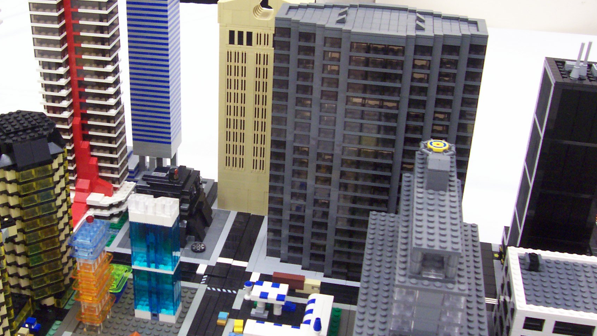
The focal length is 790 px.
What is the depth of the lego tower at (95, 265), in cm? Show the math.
Edges: (89, 216), (96, 327)
Real size ≈ 10.4 cm
Size in pixels = √((96 − 89)² + (327 − 216)²) = 111 px
Distance = focal length × real size ÷ size in pixels = 790 × 10.4 ÷ 111 = 74.0 cm
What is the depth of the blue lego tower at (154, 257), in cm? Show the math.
Edges: (153, 196), (157, 319)
Real size ≈ 11.6 cm
Size in pixels = √((157 − 153)² + (319 − 196)²) = 123 px
Distance = focal length × real size ÷ size in pixels = 790 × 11.6 ÷ 123 = 74.5 cm
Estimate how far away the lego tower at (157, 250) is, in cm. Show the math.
Edges: (152, 195), (157, 319)
Real size ≈ 11.7 cm
Size in pixels = √((157 − 152)² + (319 − 195)²) = 124 px
Distance = focal length × real size ÷ size in pixels = 790 × 11.7 ÷ 124 = 74.5 cm
